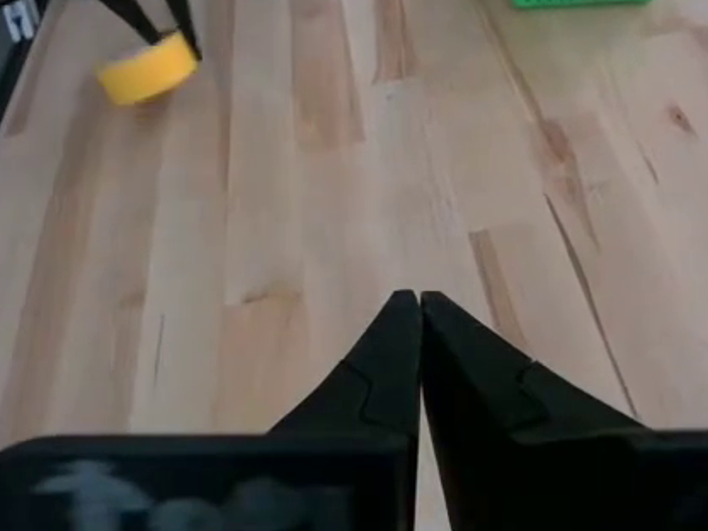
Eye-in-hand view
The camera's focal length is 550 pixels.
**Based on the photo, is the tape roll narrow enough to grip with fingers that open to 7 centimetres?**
Yep

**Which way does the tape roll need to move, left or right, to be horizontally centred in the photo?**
Right

